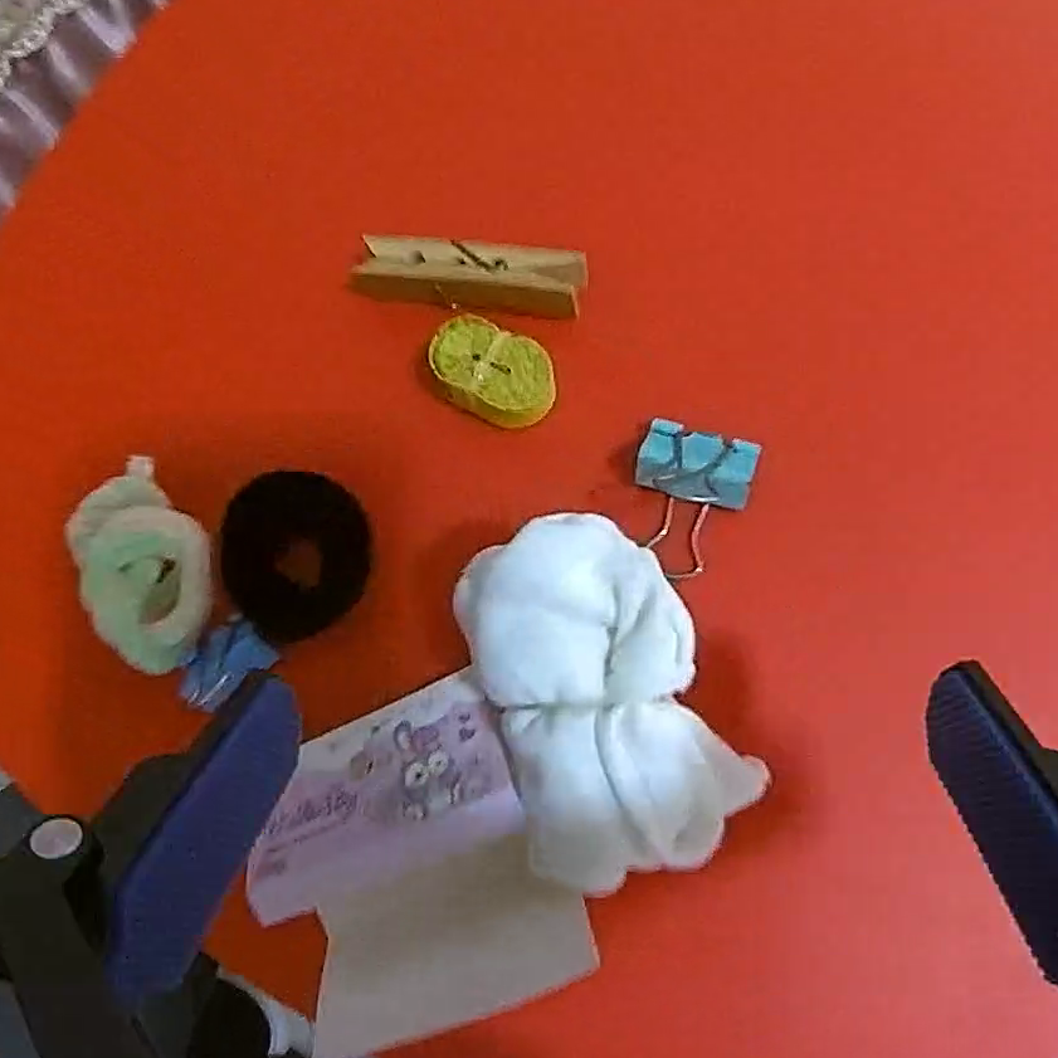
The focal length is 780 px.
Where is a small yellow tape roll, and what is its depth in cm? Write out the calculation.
Position in the image: (491, 370)
Edge pixels: (475, 414), (508, 332)
Size in the image = √((508 − 475)² + (414 − 332)²) = 88 px
Real size ≈ 2.0 cm
Depth = focal length × real size / size in the image = 780 × 2.0 / 88 = 17.7 cm
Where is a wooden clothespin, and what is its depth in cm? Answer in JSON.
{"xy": [406, 268], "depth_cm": 18.6}
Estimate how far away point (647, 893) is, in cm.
14.7
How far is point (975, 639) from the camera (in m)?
0.157
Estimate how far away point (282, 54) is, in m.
0.239
